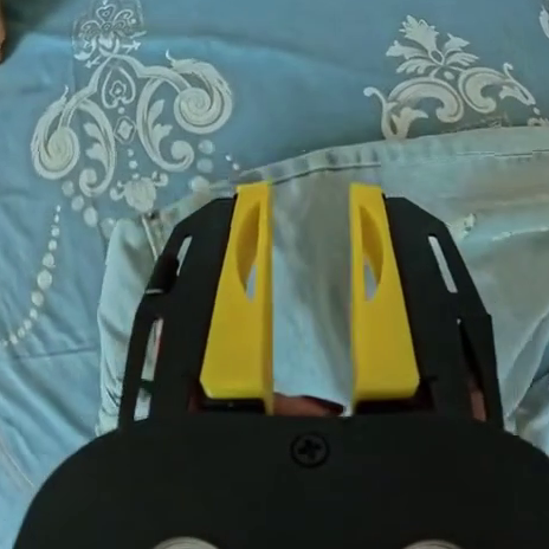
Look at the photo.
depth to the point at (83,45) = 328 mm
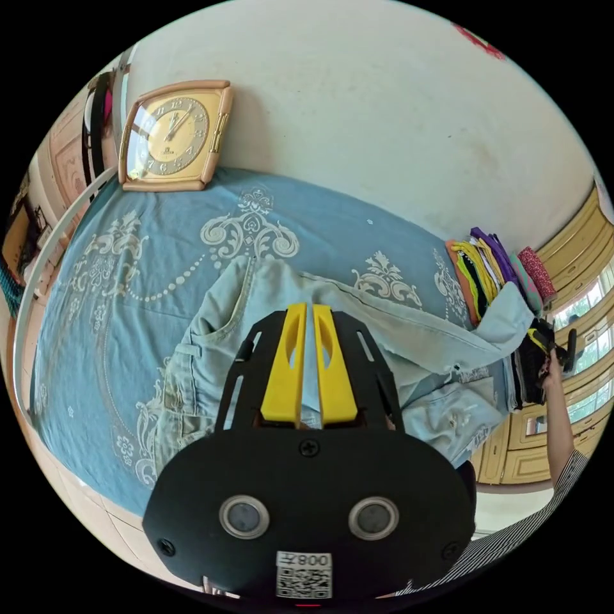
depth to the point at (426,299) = 533 mm
